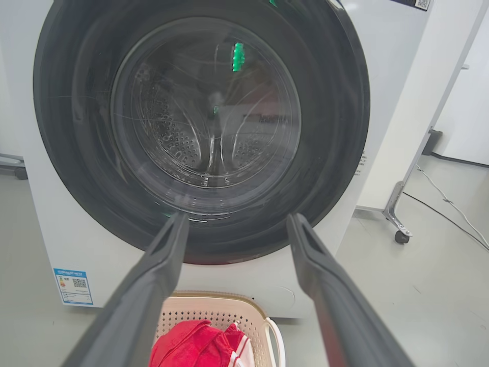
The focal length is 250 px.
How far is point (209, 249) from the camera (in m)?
0.42
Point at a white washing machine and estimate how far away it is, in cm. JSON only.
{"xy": [193, 102], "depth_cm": 40.1}
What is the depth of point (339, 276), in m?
0.07
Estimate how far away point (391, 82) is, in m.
0.35
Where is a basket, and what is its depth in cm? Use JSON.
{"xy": [220, 307], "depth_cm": 47.7}
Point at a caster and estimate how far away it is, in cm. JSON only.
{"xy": [401, 238], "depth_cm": 99.1}
